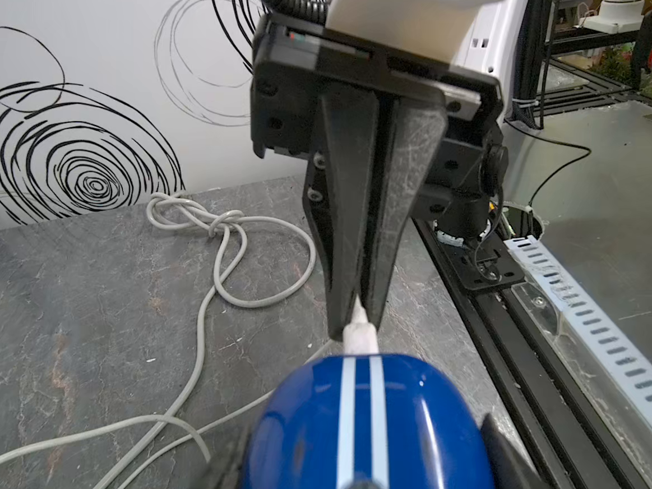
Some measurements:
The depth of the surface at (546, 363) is 32.2cm.
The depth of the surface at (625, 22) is 96.7cm.
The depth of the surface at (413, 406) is 7.7cm.
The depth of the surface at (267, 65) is 13.3cm.
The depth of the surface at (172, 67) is 62.6cm.
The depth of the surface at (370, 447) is 7.2cm.
